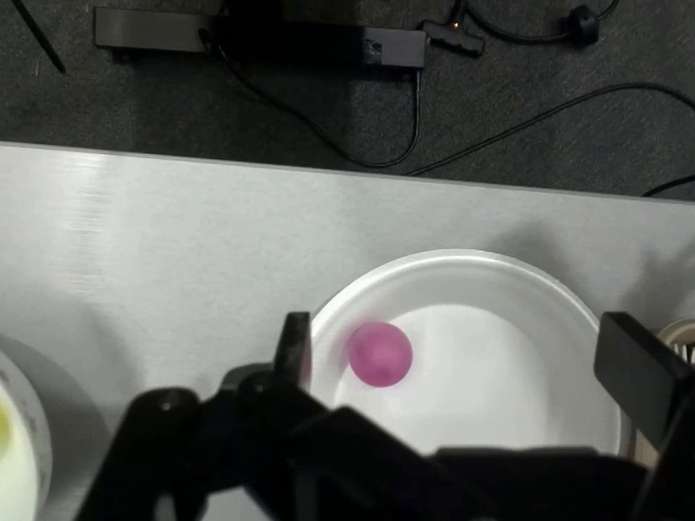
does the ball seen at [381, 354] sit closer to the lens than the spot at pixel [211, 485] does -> No.
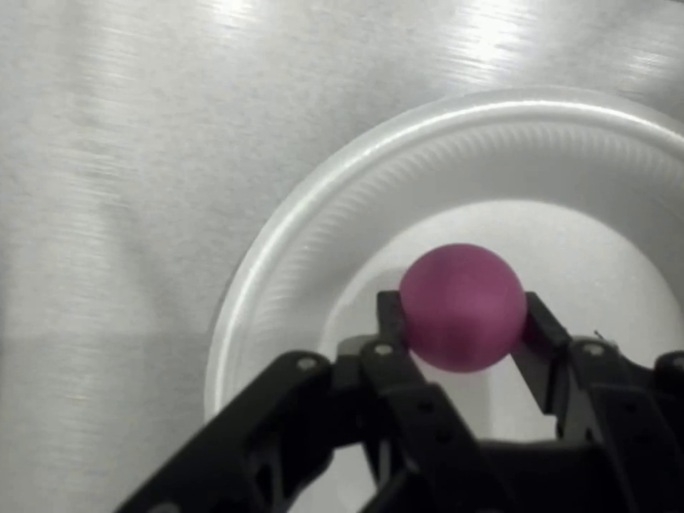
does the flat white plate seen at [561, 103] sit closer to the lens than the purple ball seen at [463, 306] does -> No.
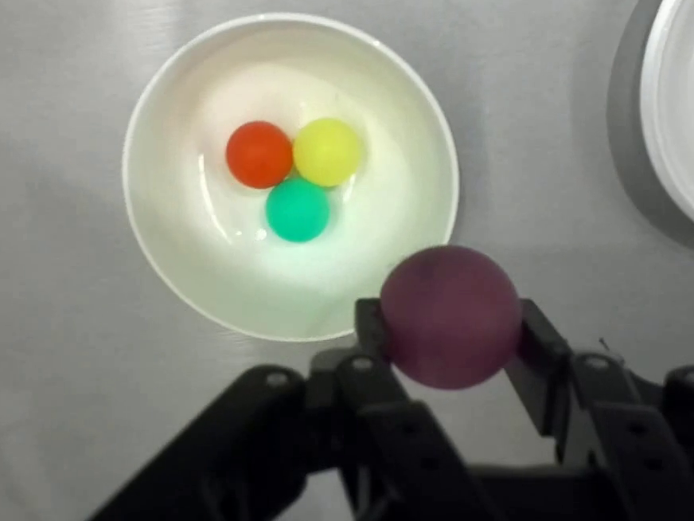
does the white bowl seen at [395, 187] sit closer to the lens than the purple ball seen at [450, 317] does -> No.
